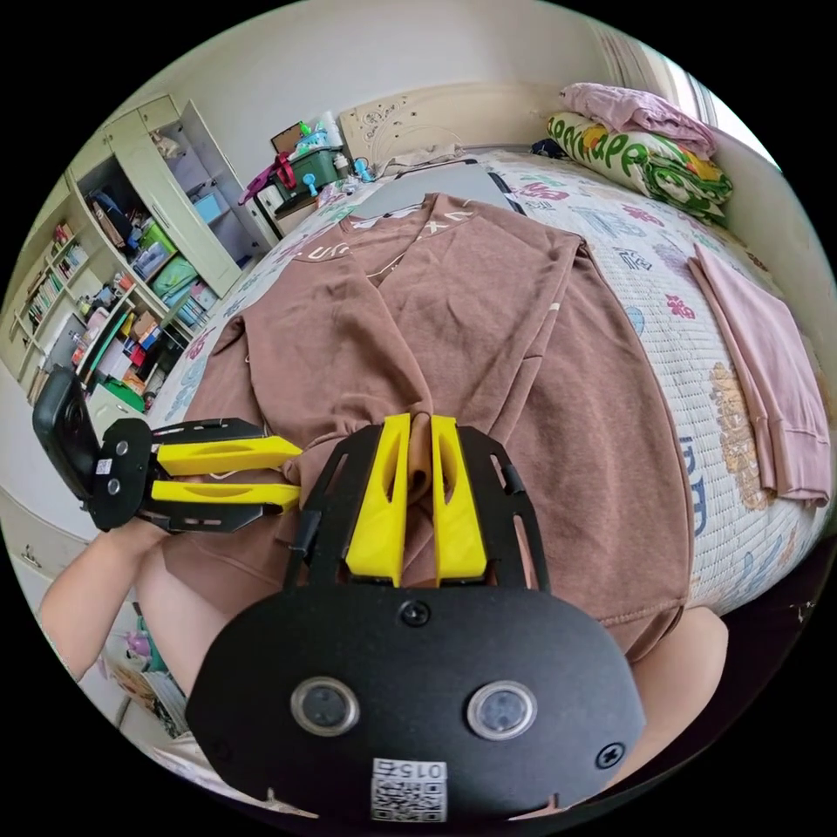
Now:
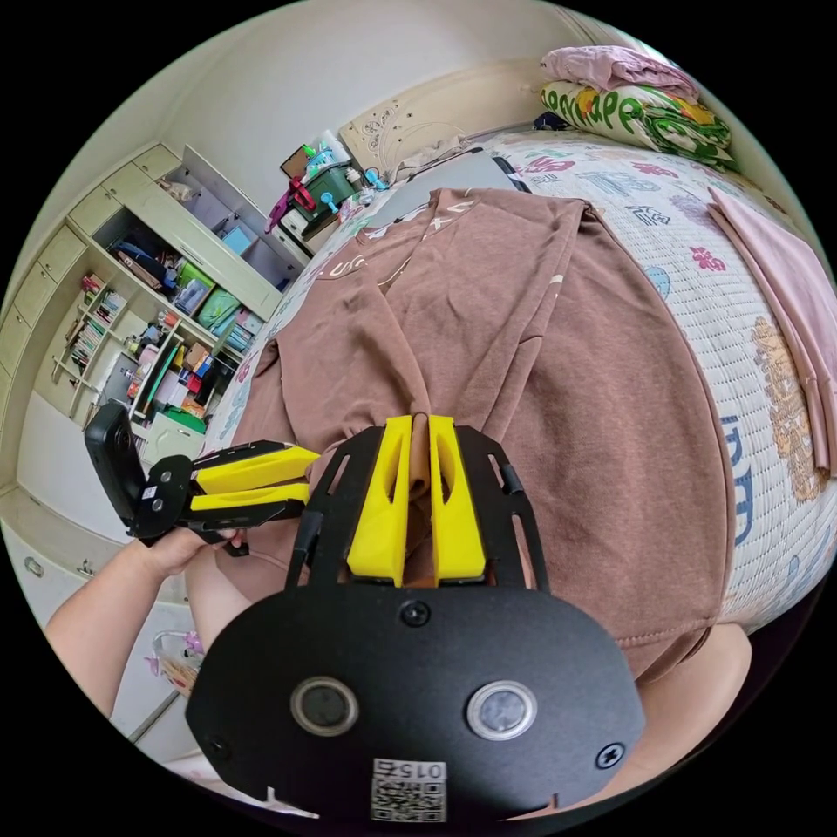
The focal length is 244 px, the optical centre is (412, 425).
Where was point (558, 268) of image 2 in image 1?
[556, 296]
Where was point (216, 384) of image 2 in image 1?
[159, 359]
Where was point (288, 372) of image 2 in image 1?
[256, 354]
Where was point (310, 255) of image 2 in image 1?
[280, 235]
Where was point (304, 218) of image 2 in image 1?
[281, 196]
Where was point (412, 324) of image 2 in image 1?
[408, 323]
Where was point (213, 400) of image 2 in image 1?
[155, 376]
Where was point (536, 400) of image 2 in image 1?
[532, 413]
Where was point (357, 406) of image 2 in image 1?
[347, 399]
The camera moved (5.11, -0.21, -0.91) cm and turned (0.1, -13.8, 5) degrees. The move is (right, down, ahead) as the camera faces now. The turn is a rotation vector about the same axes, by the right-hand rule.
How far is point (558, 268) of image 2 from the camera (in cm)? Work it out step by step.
Match in image 1: (556, 296)
Lens distortion: too large to triangulate
Depth by eye: about 19.2 cm
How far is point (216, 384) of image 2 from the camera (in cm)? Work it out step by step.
Match in image 1: (159, 359)
Lens distortion: too large to triangulate
Depth by eye: about 244.6 cm
